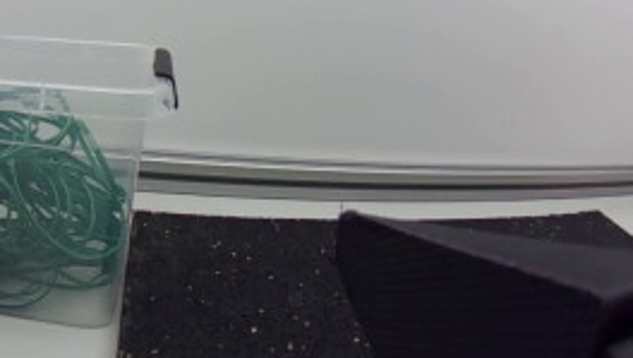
Comparing pixel (135, 78) and pixel (85, 203), the smaller distance from the camera belongs to pixel (85, 203).
Comparing pixel (308, 342) and pixel (437, 97), the smaller distance from the camera belongs to pixel (308, 342).
Comparing pixel (583, 164) and pixel (260, 133), the smaller distance from the camera belongs to pixel (260, 133).
In this image, the depth of pixel (15, 8) is roughly 0.51 meters.
From pixel (260, 133) to pixel (85, 203) it is 0.36 meters.
Straight-line distance, pixel (135, 78) to pixel (583, 164): 0.72 meters.
The distance from pixel (15, 8) to pixel (308, 342) is 0.47 meters.
